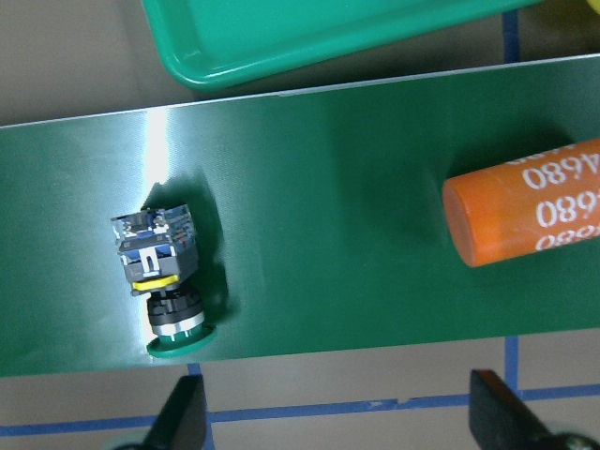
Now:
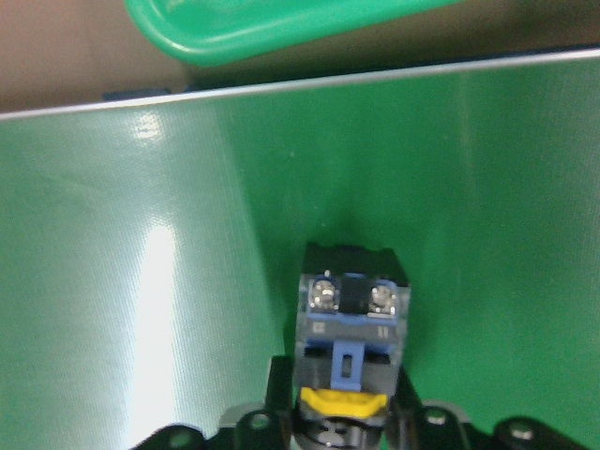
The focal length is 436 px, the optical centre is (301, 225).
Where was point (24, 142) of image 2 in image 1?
[101, 131]
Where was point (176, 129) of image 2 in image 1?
[185, 123]
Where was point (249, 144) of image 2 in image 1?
[226, 131]
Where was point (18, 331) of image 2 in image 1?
[88, 247]
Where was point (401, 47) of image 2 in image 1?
[333, 79]
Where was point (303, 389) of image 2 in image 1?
moved
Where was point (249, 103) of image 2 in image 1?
[226, 107]
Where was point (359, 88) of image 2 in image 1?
[286, 98]
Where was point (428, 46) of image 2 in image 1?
[350, 78]
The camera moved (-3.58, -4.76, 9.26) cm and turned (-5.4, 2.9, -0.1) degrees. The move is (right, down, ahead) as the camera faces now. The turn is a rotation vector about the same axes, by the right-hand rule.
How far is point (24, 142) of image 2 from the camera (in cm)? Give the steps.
In image 1: (101, 131)
Lens distortion: small
With the camera's turn undone = (101, 131) rotated by (5.4, -2.9, 0.1) degrees = (68, 84)
Shift in y = 84 - 142 = -58 px
Pixels from centre = 84 - 225 = -141 px
Depth = (focal length · move down - pixels from centre · move ahead) / shift = (436 · (-4.76) - (-141) · 9.26) / (-58) = (-2075.36 - (-1305.66)) / (-58) = -769.7 / (-58) = 13.3 cm
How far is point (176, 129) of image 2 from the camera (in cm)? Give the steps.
In image 1: (185, 123)
Lens distortion: small
With the camera's turn undone = (185, 123) rotated by (5.4, -2.9, 0.1) degrees = (158, 76)
Shift in y = 76 - 129 = -53 px
Pixels from centre = 76 - 225 = -149 px
Depth = (focal length · move down - pixels from centre · move ahead) / shift = (436 · (-4.76) - (-149) · 9.26) / (-53) = (-2075.36 - (-1379.74)) / (-53) = -695.62 / (-53) = 13.1 cm
